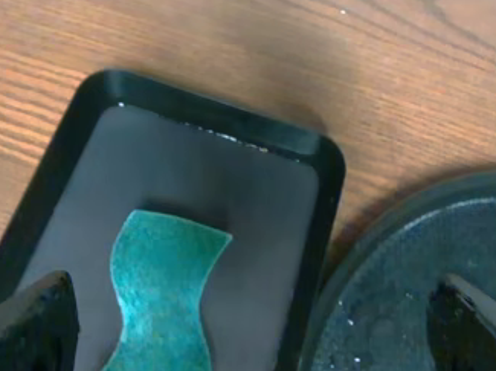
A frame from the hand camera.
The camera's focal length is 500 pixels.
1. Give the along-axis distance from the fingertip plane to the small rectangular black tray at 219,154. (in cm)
25cm
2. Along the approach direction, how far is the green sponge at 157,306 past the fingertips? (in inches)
6in
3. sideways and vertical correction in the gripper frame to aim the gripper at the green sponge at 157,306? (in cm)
6cm to the left, 15cm down
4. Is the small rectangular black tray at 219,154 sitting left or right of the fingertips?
Left
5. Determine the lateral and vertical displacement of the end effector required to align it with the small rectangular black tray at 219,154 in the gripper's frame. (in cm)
3cm to the left, 11cm down
